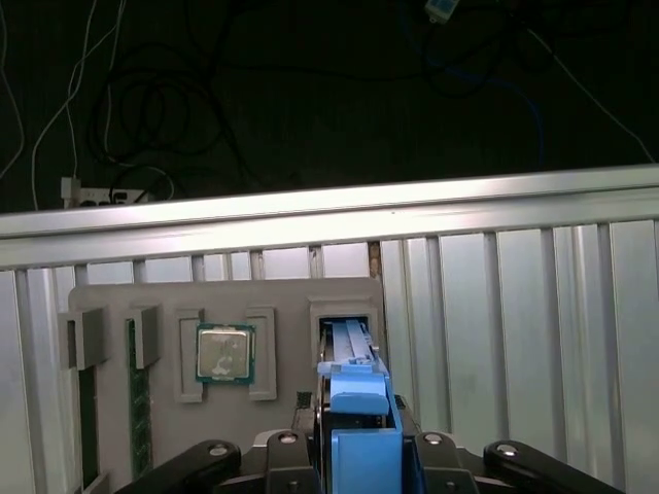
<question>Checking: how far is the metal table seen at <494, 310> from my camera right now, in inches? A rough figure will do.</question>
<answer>Close to 11in.</answer>
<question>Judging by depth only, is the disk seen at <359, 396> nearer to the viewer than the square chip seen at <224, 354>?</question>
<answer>Yep</answer>
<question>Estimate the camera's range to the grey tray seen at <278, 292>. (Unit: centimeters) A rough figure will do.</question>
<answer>It's roughly 27cm from the lens.</answer>
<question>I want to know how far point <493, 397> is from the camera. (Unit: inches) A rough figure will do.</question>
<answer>Roughly 11in.</answer>
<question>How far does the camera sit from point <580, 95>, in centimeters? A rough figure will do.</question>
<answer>Close to 113cm.</answer>
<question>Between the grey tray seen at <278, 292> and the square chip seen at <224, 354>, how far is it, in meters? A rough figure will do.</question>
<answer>They're about 0.05m apart.</answer>
